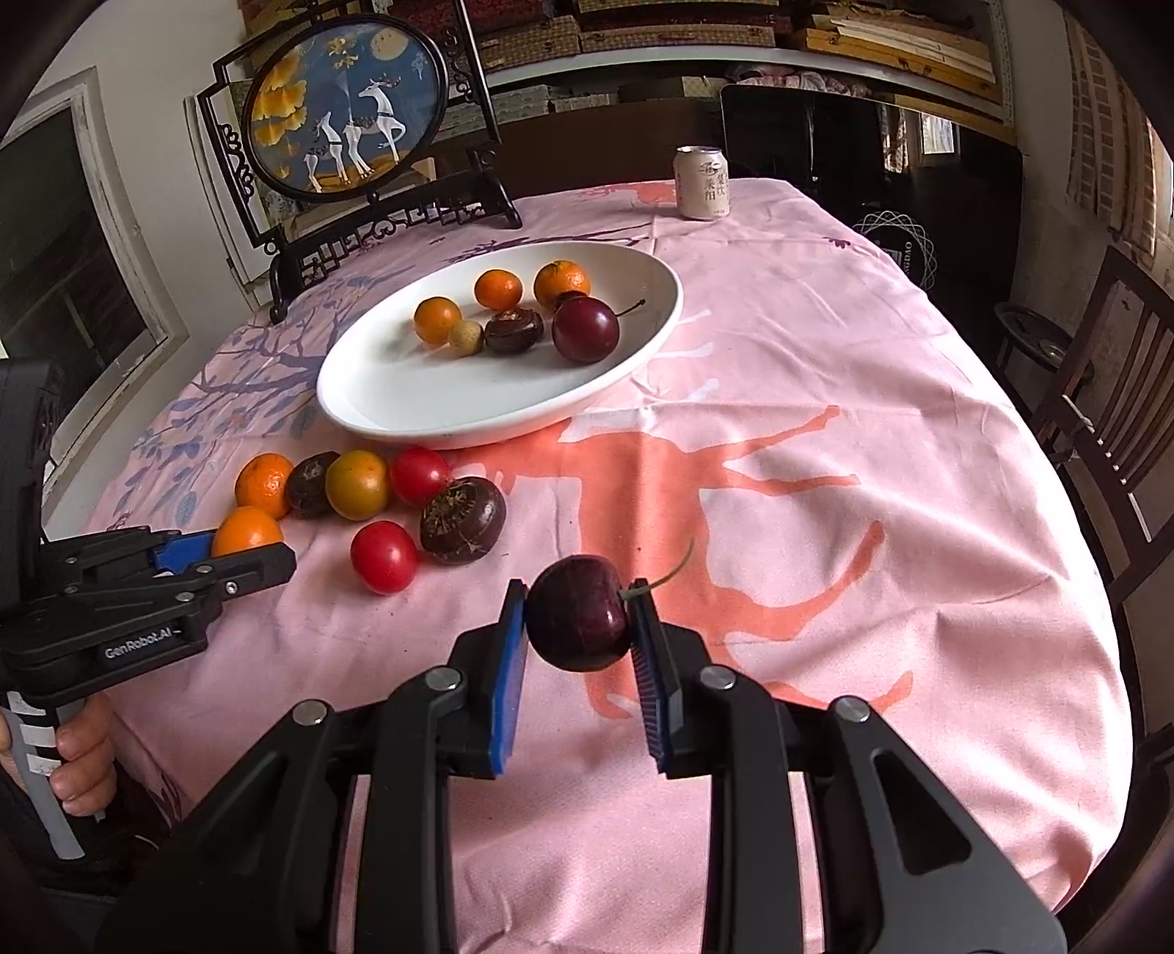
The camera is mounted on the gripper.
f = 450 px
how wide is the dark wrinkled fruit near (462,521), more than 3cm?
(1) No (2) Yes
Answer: 2
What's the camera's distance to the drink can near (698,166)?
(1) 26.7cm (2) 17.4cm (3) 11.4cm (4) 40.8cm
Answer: 4
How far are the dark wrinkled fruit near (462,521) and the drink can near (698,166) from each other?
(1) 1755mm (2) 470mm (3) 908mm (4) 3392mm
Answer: 2
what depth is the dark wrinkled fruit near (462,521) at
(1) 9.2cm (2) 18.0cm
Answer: 2
